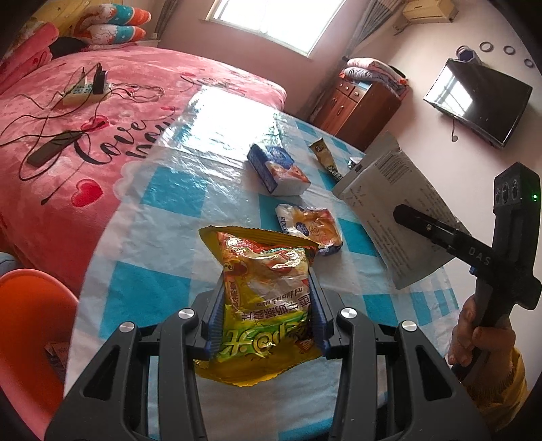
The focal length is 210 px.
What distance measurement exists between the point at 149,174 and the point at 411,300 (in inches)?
14.15

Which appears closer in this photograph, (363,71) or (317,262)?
(317,262)

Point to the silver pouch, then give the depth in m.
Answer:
[386, 186], 0.173 m

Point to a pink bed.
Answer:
(48, 195)

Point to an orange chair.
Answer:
(27, 322)

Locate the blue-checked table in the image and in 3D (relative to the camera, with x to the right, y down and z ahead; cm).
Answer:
(163,237), at (-7.9, 1.2, 14.3)

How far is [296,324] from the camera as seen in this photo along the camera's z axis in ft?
0.29

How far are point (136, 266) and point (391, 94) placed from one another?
1.81m

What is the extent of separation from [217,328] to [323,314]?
0.149 ft

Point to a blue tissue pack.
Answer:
[278, 169]

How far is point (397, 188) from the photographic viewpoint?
0.17 meters

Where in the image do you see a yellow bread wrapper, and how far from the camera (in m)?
[265, 305], 0.093 m

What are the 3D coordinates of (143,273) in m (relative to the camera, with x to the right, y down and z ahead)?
(-0.084, 0.035, 0.119)

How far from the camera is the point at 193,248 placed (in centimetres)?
15.1

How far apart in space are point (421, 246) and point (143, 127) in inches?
20.84

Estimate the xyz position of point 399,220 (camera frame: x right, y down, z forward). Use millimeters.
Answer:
(121, -1, 164)

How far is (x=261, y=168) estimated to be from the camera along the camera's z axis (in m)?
0.24

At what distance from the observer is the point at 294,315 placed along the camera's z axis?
9.1cm

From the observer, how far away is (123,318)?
0.309ft

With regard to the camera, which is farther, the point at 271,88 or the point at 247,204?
the point at 271,88

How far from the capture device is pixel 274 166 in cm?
22.8

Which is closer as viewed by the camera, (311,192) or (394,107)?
(311,192)

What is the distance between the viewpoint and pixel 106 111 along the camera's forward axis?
358mm
